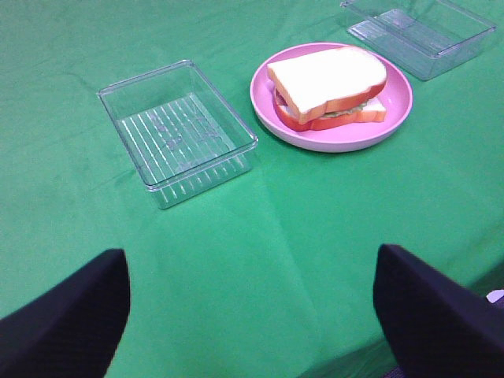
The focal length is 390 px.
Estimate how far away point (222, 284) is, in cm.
37.6
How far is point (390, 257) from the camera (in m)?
0.11
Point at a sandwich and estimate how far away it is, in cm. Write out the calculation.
Position in the image: (326, 88)
Opposite edges: (272, 96), (386, 80)
Size in the image = √((386 - 272)² + (96 - 80)²) = 115 px
Actual size ≈ 14.4 cm
Distance = focal length · actual size / size in the image = 390 · 14.4 / 115 = 48.8 cm
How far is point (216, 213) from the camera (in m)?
0.43
